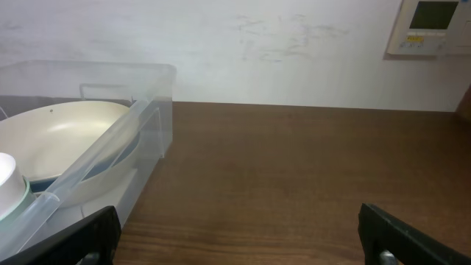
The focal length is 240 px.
what's the side-to-side gap from the fingers to the container at pixel (104, 179)
In inches, please.

left by 5.0 inches

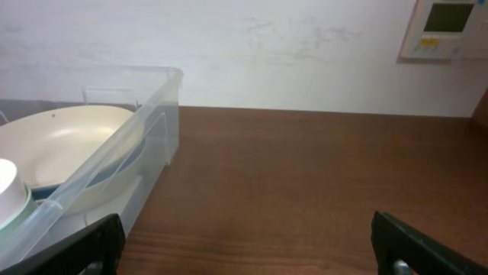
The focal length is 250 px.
what's the side-to-side gap from the fingers to the round cream shallow bowl at pixel (51, 140)
In inches, please.

left by 11.7 inches

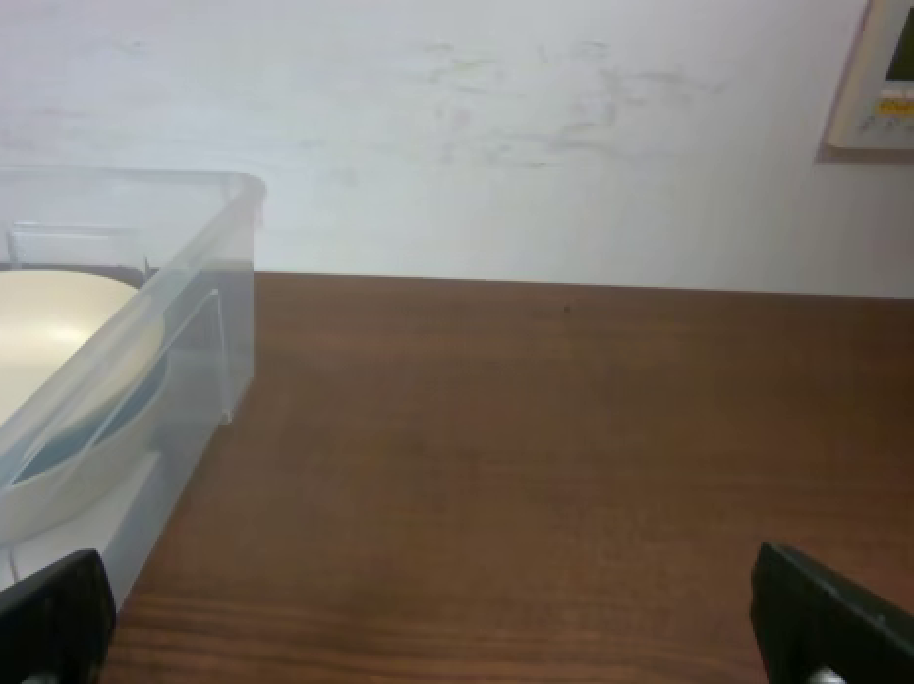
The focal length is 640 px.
what's the side-to-side gap from the fingers to the container at pixel (65, 484)
In inches, please.

left by 5.0 inches

